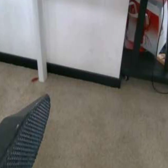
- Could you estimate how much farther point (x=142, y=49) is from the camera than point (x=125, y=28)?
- 31.1 cm
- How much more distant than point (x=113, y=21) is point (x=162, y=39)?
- 13.5 cm
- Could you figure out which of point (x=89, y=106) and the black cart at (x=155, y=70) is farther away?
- The black cart at (x=155, y=70)
